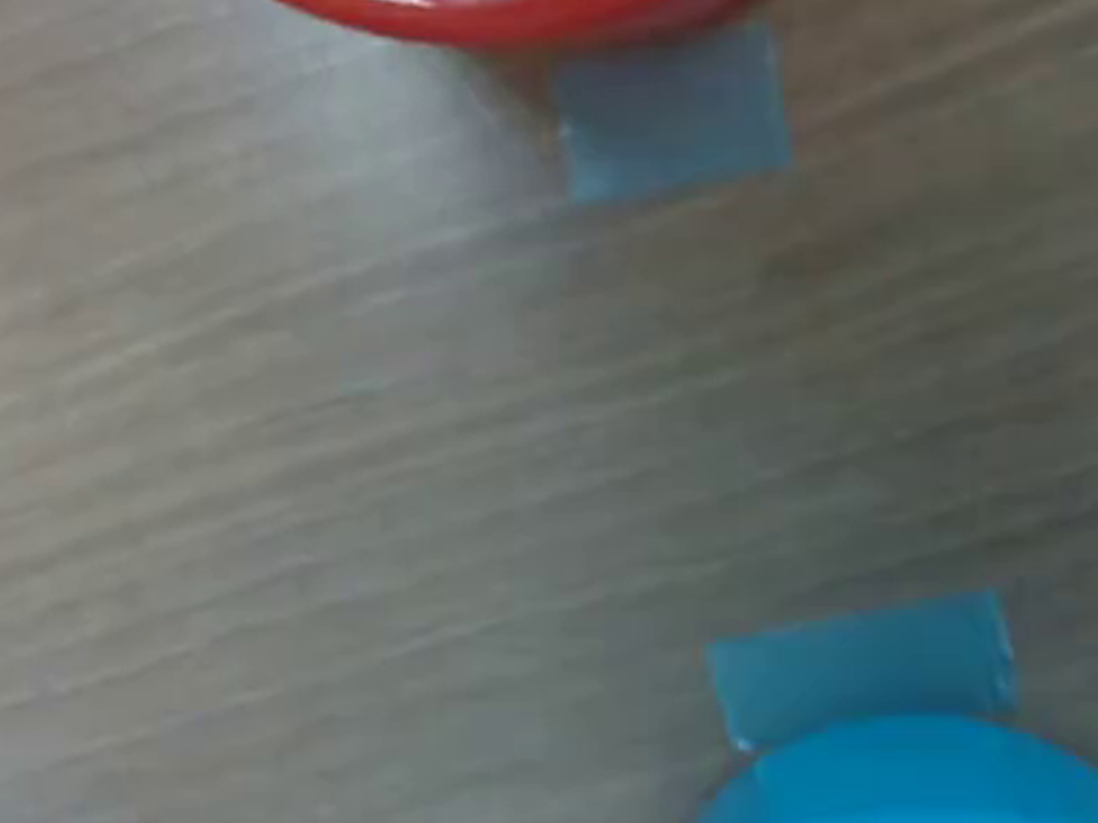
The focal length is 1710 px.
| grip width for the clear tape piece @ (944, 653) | 0.6 inches. |
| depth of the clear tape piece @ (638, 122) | 9.4 inches. |
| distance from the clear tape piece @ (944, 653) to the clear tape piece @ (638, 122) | 3.4 inches. |
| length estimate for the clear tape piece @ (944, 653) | 1.8 inches. |
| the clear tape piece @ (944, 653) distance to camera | 9.9 inches. |
